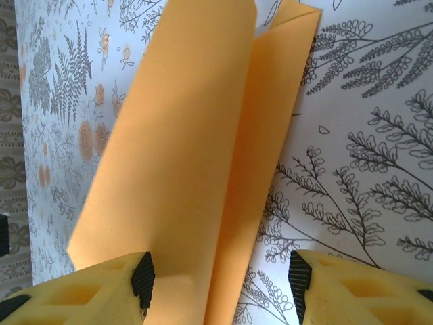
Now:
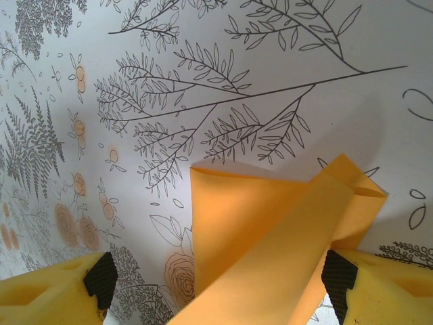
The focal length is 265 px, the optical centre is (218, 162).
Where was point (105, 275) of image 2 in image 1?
on the gripper
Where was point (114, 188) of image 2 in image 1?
[123, 85]
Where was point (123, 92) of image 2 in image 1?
out of view
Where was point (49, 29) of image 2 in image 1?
out of view
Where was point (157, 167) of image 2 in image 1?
hidden
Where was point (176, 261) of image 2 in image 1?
hidden
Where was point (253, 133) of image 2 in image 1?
out of view
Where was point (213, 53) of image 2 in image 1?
out of view
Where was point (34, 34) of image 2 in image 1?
out of view
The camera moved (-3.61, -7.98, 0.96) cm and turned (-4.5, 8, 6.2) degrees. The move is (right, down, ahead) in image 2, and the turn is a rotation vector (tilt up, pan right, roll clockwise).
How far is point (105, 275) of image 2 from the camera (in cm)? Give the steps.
Match in image 1: it moves with the camera, so can't triangulate
Depth by eye ≈ 8.5 cm
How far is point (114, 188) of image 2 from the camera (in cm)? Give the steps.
Match in image 1: (123, 85)
Lens distortion: small
Without the rotation = (123, 85) rotated by (4.5, -8, -6.2) degrees = (66, 70)
Disparity in y = 70 - 188 = -118 px
Pixels from centre = 70 - 162 = -92 px
Depth = (focal length * move down - pixels from centre * move ahead) / disparity = (265 * (-7.98) - (-92) * 0.96) / (-118) = (-2114.7 - (-88.32)) / (-118) = -2026.38 / (-118) = 17.2 cm
